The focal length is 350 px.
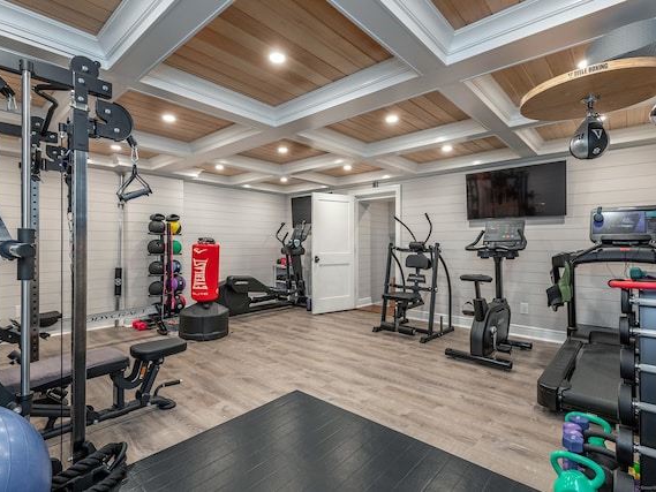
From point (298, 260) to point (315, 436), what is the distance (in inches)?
189

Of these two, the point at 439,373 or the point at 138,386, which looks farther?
the point at 439,373

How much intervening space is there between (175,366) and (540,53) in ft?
13.2

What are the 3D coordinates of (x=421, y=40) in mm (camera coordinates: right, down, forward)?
(533, -1172, 1978)

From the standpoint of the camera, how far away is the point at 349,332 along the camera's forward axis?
197 inches

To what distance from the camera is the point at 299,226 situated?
7.12 metres

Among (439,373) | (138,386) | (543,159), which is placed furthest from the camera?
(543,159)

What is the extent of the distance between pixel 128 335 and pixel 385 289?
12.3 feet

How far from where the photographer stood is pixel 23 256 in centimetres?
140

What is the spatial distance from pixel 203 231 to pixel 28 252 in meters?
5.33

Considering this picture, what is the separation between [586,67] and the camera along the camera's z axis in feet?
5.05

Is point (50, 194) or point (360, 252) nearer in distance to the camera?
point (50, 194)

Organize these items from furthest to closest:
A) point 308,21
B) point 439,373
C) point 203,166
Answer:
point 203,166, point 439,373, point 308,21

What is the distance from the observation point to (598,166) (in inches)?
169

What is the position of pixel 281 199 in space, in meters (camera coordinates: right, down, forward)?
(-1.08, -1.08, 8.08)

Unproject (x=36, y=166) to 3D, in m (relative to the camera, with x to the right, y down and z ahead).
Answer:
(-1.95, -0.53, 2.30)

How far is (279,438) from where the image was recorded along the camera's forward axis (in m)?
2.23

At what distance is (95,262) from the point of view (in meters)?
5.25

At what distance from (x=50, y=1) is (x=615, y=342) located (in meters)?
5.31

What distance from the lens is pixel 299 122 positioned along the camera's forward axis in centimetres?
331

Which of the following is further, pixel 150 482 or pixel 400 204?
pixel 400 204

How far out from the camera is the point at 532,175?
15.3 ft

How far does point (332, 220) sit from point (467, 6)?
4.67 metres
